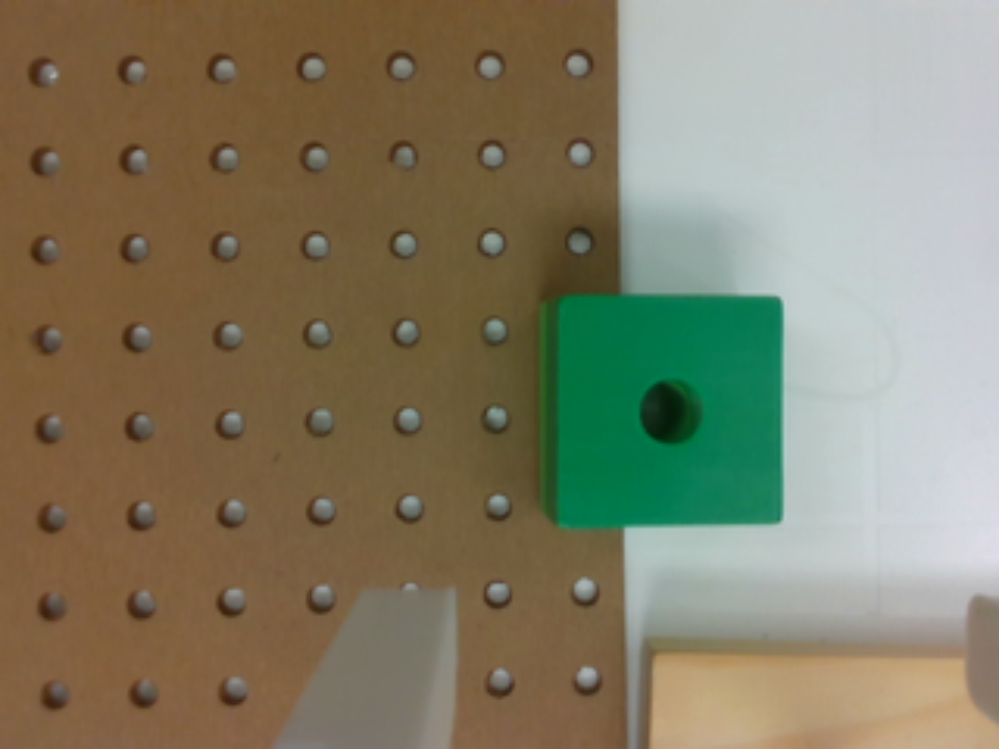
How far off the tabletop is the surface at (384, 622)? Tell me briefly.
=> Measured up from the tabletop, the surface at (384, 622) is at 14.7 centimetres.
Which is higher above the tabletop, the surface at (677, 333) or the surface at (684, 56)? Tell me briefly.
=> The one that's higher is the surface at (677, 333).
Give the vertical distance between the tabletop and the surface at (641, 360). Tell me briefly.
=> The surface at (641, 360) is 3.2 centimetres above the tabletop.
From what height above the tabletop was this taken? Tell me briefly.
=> The lens's height over the tabletop is 27.8 centimetres.
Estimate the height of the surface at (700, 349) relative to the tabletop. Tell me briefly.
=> The surface at (700, 349) is 3.1 centimetres above the tabletop.
